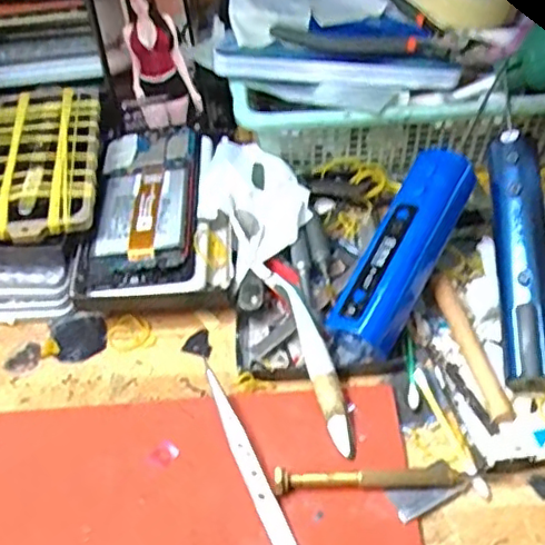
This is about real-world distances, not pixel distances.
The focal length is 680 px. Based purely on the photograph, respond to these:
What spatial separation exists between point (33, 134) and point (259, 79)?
0.160 meters

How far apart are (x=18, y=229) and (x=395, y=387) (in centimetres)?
24.1

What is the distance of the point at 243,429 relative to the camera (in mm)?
366

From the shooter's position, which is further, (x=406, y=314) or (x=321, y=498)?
(x=406, y=314)

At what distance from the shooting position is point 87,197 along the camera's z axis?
1.404 ft

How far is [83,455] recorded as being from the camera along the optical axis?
1.190 ft

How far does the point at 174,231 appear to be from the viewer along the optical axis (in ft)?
1.395

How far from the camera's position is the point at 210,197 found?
0.447 metres

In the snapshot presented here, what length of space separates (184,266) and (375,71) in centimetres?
20.1

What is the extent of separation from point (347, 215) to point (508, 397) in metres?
0.164

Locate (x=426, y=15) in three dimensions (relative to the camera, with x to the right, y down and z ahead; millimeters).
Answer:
(110, -184, 487)

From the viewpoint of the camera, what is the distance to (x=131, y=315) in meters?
0.421

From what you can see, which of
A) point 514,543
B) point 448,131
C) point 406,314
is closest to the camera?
point 514,543

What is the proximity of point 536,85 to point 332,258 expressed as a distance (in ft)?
0.575

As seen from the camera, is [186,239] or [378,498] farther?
[186,239]

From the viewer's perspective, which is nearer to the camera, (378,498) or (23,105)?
(378,498)

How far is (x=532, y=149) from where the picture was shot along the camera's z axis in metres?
0.407

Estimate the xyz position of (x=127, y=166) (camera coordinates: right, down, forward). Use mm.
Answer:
(-104, -76, 480)

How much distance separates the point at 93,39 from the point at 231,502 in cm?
33.2

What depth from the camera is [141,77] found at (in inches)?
19.35

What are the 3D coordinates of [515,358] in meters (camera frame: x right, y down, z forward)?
(0.127, 0.045, 0.361)

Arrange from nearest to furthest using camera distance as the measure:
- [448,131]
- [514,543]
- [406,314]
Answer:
1. [514,543]
2. [406,314]
3. [448,131]

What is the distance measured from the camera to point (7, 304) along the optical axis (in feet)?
1.402
